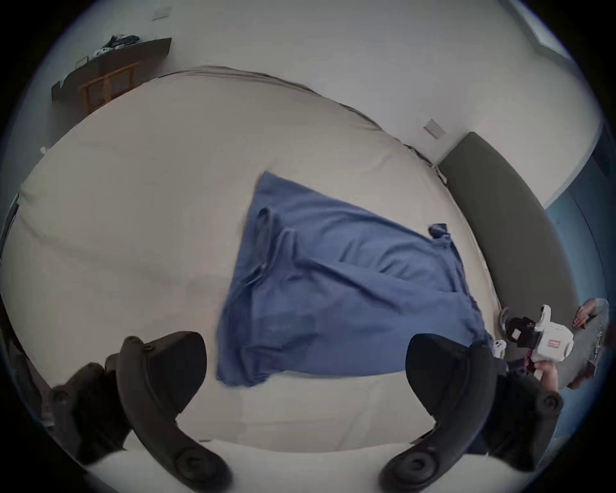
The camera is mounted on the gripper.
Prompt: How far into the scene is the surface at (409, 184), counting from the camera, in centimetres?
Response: 62.0 centimetres

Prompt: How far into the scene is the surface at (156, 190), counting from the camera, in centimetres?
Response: 21.1 centimetres

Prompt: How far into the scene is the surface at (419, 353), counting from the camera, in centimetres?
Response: 6.9 centimetres

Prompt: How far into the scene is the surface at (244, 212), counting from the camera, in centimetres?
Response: 25.8 centimetres

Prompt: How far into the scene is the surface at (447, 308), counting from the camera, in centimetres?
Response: 34.5 centimetres

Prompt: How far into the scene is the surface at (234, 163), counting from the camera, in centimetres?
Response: 29.9 centimetres

